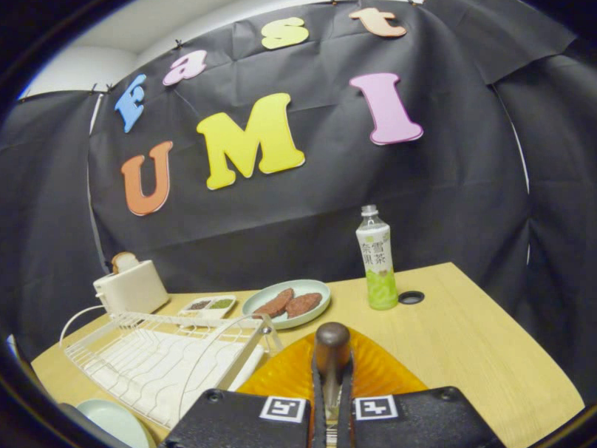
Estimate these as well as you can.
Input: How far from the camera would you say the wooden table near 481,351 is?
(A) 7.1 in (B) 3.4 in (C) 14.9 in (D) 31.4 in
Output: (A) 7.1 in
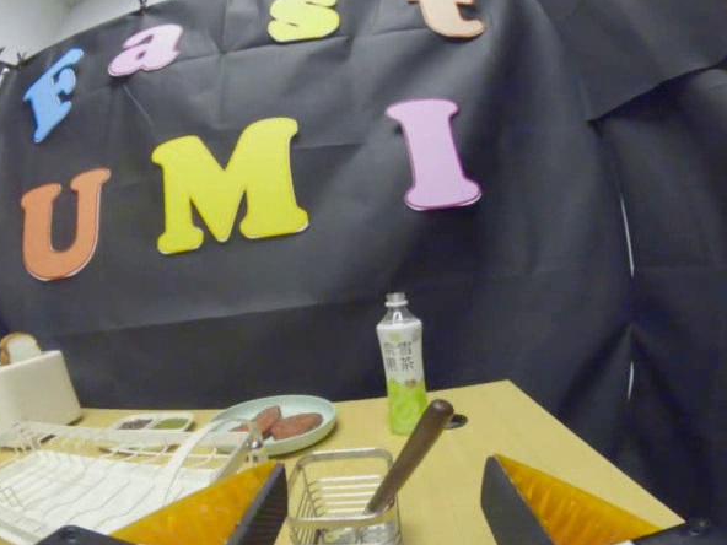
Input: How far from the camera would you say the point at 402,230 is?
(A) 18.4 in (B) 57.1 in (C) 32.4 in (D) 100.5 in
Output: (C) 32.4 in
